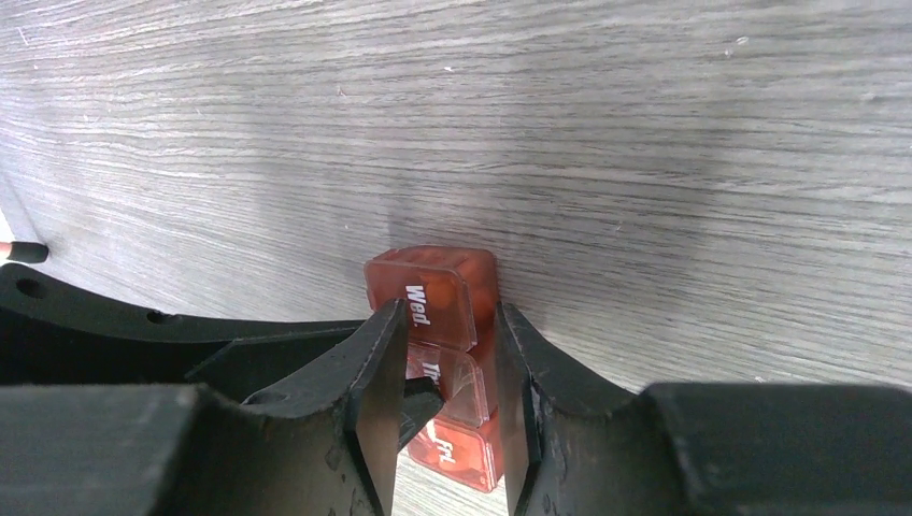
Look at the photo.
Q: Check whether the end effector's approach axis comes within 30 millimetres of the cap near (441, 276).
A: yes
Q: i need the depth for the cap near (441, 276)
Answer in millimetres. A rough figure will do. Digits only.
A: 135
